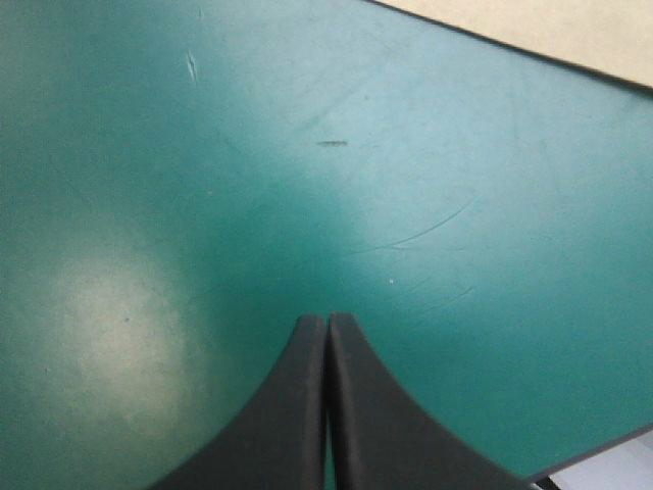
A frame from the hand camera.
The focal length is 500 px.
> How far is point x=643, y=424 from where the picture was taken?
0.160 m
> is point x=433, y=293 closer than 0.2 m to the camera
yes
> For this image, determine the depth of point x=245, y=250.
0.151 m
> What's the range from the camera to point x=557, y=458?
0.159 m
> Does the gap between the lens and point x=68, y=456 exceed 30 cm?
no
